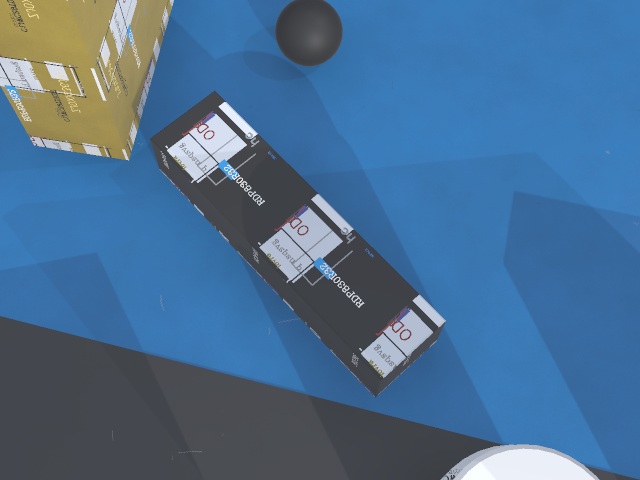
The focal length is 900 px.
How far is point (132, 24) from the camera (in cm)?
48.1
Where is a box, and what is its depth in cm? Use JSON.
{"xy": [297, 243], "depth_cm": 45.9}
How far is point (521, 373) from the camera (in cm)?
47.2
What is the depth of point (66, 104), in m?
0.468
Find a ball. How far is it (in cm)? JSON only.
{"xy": [309, 32], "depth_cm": 51.0}
